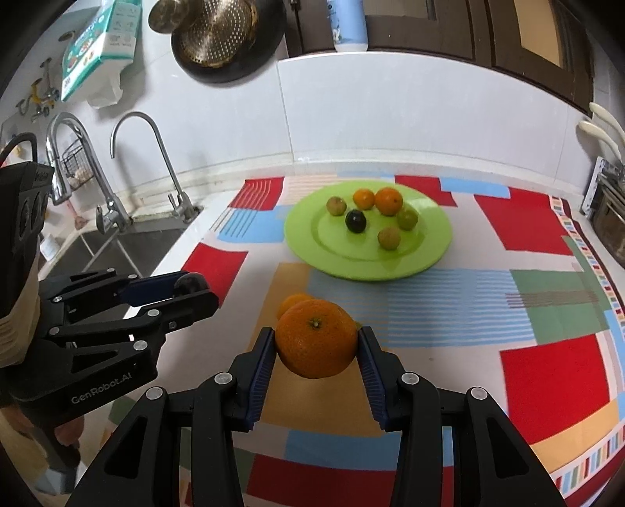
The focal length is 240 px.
### Suppose a cable pulls the green fruit at (389,238) and the faucet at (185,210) toward the lens at the same speed. Does the green fruit at (389,238) arrive first? Format: JSON
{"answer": "yes"}

### Suppose the image is rotated so its left edge becomes the top edge. Would the green fruit at (389,238) be above or below the faucet? Format: JSON
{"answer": "below"}

### Turned a quarter turn counterclockwise, would the green fruit at (389,238) sit above the faucet in the picture? Format: JSON
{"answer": "yes"}

### If a sonar at the camera pinged, whose echo would come back last, the green fruit at (389,238) or the faucet? Format: JSON
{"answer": "the faucet"}

